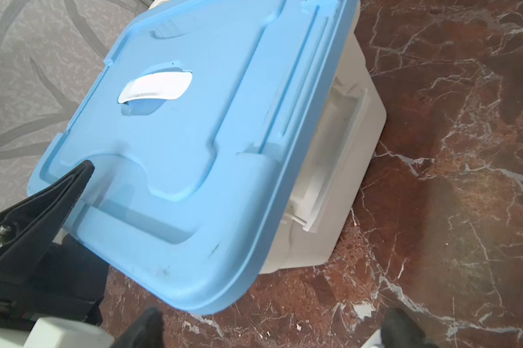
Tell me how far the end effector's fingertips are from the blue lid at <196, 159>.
109 millimeters

